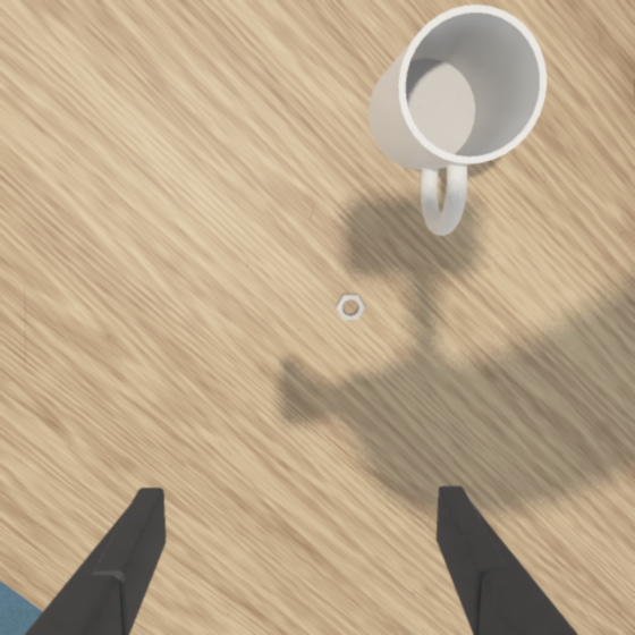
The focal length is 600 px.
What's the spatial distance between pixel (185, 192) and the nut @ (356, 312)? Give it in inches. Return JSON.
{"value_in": 5.2}

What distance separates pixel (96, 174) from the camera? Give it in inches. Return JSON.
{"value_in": 14.5}

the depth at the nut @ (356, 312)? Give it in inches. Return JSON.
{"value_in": 15.4}

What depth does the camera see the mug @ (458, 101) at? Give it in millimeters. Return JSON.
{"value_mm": 368}

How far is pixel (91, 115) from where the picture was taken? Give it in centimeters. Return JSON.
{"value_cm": 36.2}

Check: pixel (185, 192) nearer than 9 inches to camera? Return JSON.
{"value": false}

